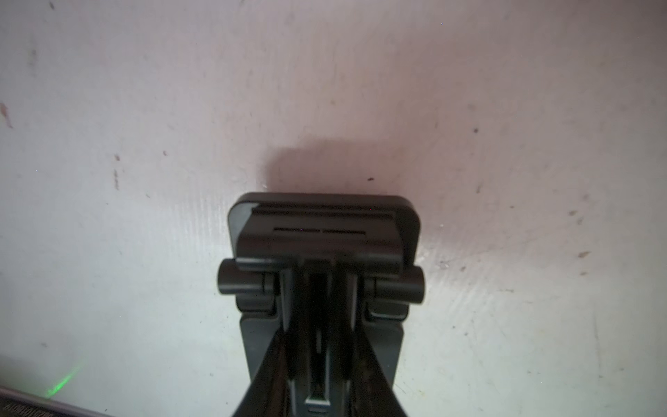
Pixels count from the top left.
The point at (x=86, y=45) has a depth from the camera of 10 cm.
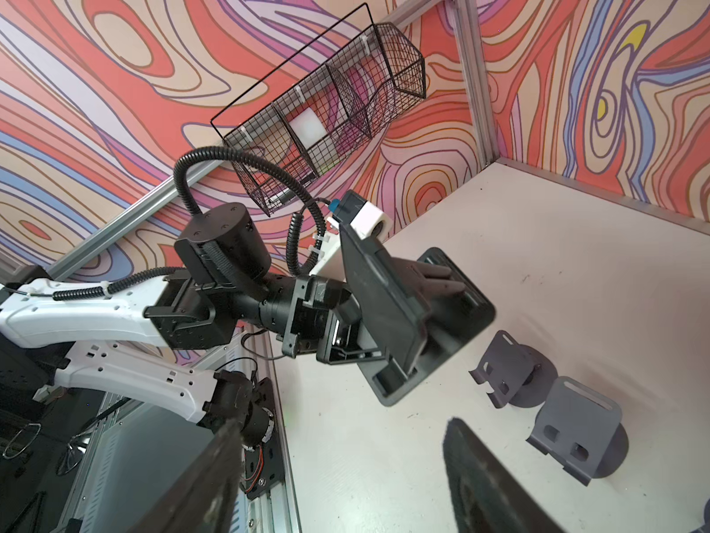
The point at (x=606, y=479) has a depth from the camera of 33 cm.
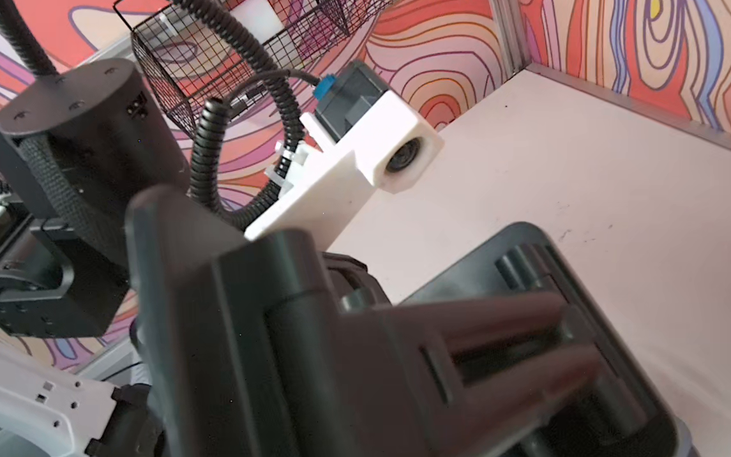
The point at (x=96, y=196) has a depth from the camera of 19 cm.
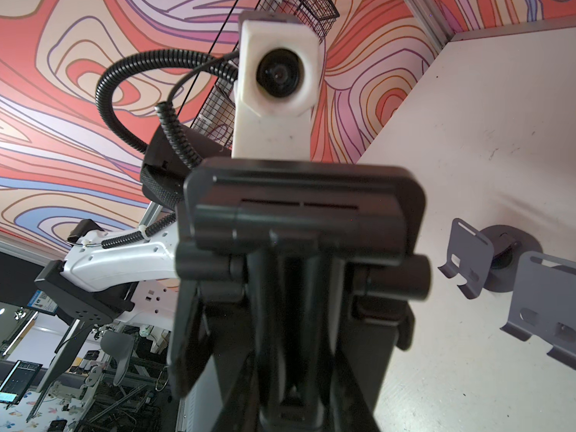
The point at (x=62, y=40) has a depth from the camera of 53 cm.
